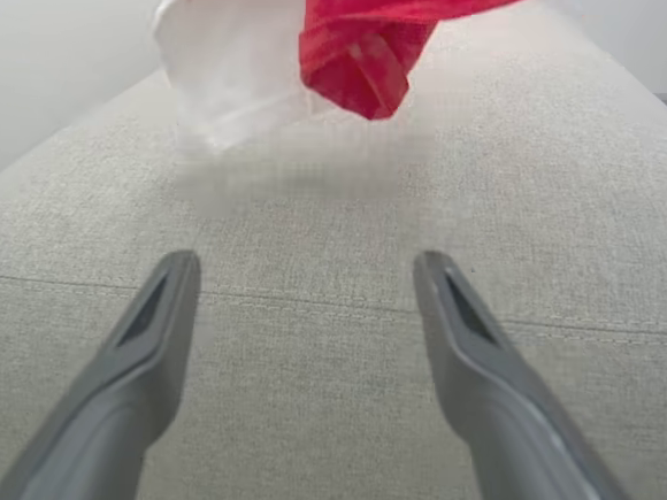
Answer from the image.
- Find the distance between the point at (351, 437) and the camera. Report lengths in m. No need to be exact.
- 0.27 m
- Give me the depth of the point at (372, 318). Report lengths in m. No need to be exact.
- 0.26 m
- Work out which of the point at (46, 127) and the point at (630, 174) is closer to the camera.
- the point at (630, 174)
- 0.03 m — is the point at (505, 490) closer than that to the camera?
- no
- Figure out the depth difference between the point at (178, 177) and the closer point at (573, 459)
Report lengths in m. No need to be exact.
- 0.27 m
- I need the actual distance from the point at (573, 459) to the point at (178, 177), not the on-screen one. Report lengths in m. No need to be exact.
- 0.30 m
